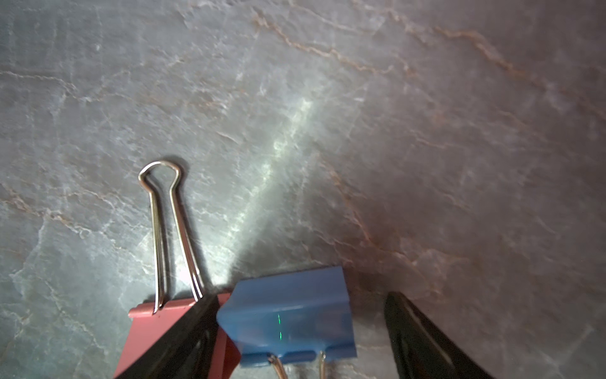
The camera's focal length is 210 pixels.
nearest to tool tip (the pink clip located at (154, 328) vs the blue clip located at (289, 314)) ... The blue clip
